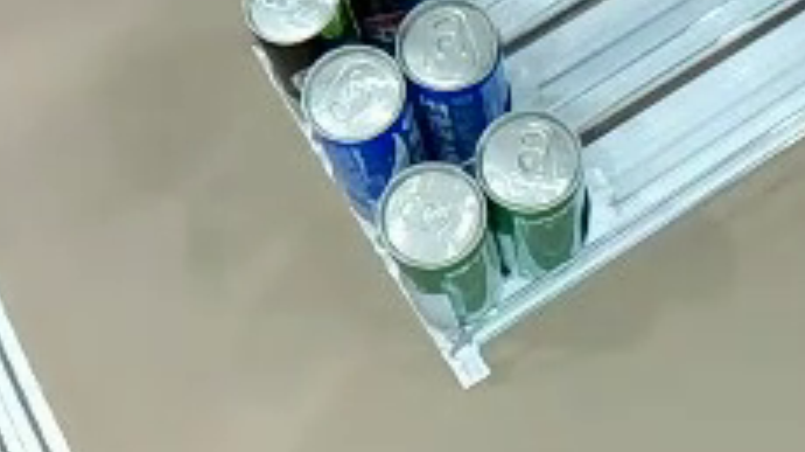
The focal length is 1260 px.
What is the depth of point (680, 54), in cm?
76.3
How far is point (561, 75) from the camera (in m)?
0.759
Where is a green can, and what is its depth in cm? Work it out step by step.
Pixel: (530, 155)
Endpoints: (489, 203), (581, 180)
Span in pixels = √((581 − 489)² + (203 − 180)²) = 95 px
Physical span ≈ 4.4 cm
Depth = focal length × physical span / span in pixels = 1260 × 4.4 / 95 = 58.4 cm
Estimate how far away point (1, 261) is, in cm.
73.2
